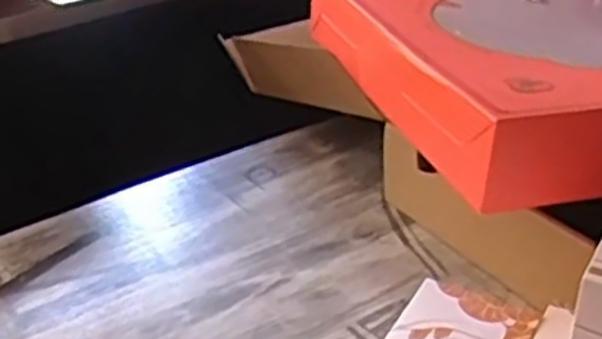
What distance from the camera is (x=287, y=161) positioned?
87.3 centimetres

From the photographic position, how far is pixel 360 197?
816 mm

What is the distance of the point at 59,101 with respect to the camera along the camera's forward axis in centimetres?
122.2

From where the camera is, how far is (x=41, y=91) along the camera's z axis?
3.972ft

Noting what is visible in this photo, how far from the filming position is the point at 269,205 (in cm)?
81.0

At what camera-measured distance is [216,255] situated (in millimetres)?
748

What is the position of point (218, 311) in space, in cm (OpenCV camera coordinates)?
(-6.7, 11.5, 68.4)

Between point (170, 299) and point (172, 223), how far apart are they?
0.11 meters

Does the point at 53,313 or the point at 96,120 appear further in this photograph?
the point at 96,120

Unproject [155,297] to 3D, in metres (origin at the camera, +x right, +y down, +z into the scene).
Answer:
(-0.121, 0.107, 0.703)

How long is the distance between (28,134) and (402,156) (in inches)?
27.38

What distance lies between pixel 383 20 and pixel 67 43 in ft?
2.02

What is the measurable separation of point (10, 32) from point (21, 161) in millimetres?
198

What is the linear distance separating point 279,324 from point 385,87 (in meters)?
0.21

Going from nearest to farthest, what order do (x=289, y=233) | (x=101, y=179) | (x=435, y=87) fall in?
1. (x=435, y=87)
2. (x=289, y=233)
3. (x=101, y=179)

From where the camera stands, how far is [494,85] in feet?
1.95

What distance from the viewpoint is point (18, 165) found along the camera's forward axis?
125.1 cm

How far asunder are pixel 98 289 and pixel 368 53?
0.30 metres

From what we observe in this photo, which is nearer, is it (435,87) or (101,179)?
(435,87)

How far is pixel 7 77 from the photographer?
1193 mm

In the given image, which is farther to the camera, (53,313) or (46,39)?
(46,39)

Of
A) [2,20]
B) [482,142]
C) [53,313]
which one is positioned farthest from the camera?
[2,20]

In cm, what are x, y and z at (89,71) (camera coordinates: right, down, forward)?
(-29.8, -13.8, 120.4)
